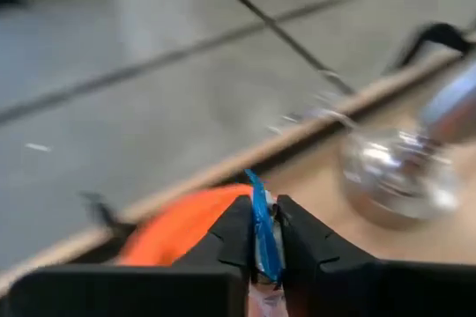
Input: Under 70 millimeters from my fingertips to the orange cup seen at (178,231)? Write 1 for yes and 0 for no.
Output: 0
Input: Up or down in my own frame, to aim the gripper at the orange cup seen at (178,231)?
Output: down
